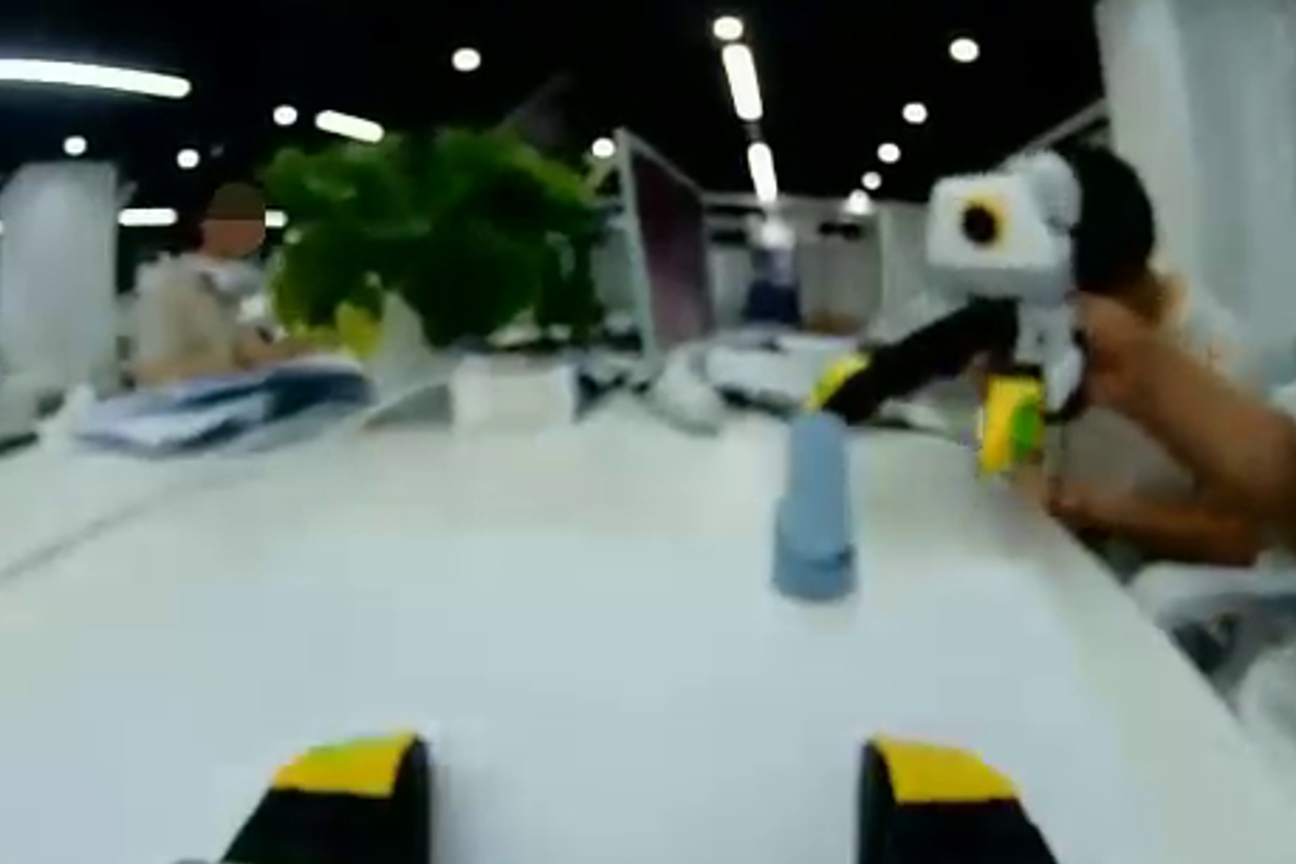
In a nearest-first ordering of the plant at [456, 221] and the blue punch at [814, 526] by distance from the camera, would placing the blue punch at [814, 526] second be correct or wrong?
wrong

Imagine walking toward the camera from a point far beyond both objects along its line of sight. Which would you reach second, the plant at [456, 221] or the blue punch at [814, 526]?
the blue punch

If you sort the plant at [456, 221] and the blue punch at [814, 526] by x ascending, which is at index 0, the plant at [456, 221] or the blue punch at [814, 526]?
the plant

If the blue punch at [814, 526] and the plant at [456, 221] are sorted by x with reverse=True, which ends up last, the plant at [456, 221] or the blue punch at [814, 526]?
the plant

